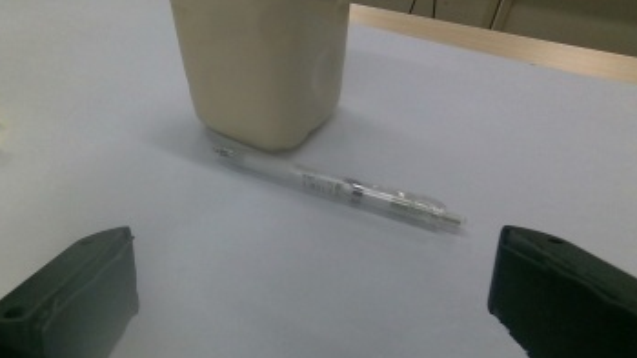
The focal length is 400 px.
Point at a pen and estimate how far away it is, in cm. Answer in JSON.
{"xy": [414, 208], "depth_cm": 21.4}
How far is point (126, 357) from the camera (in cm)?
16.3
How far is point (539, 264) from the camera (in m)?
0.08
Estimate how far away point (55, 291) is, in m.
0.07
